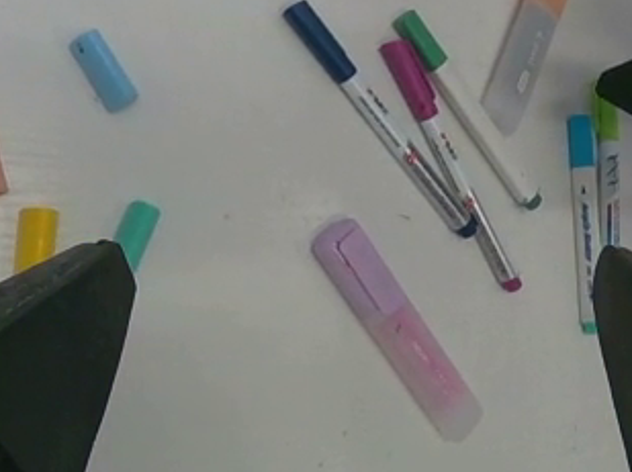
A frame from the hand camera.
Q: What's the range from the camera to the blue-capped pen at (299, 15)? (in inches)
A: I'd say 13.9in.
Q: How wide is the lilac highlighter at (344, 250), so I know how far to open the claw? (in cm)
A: Probably around 2.4cm.
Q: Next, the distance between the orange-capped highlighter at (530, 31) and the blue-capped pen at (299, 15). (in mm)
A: Close to 139mm.
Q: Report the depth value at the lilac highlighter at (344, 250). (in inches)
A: Depth: 13.4in.
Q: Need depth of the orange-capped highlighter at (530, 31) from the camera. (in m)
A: The depth is 0.429m.
